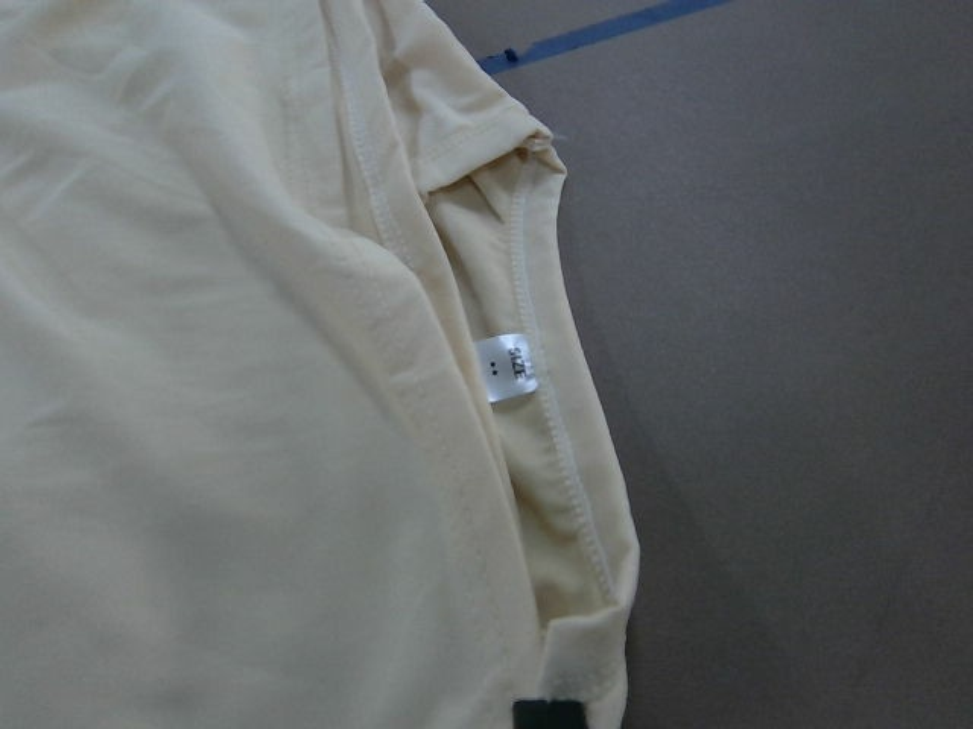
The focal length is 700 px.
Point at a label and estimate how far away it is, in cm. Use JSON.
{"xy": [505, 363], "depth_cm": 21.1}
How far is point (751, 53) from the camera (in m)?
0.256
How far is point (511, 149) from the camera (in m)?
0.253
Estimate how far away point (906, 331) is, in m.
0.199
